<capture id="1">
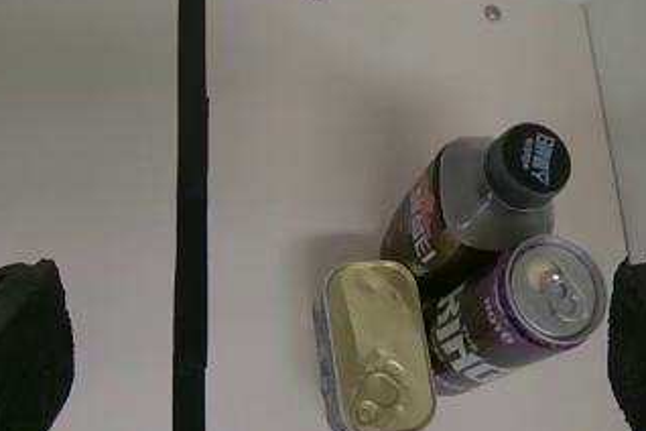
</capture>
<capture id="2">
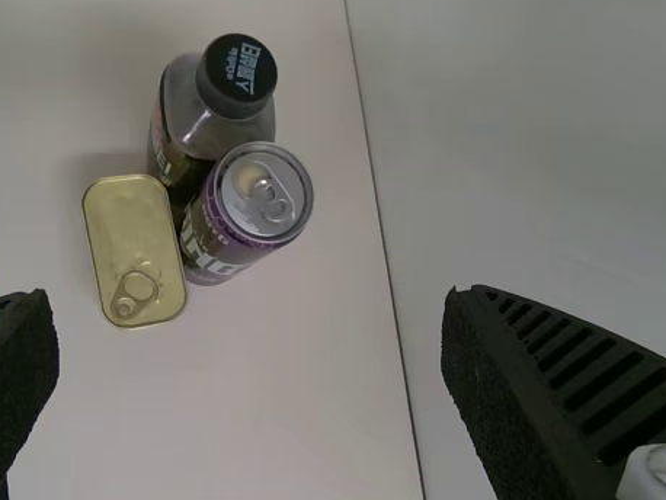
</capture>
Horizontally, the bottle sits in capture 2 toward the left.
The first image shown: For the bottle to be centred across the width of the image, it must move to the left.
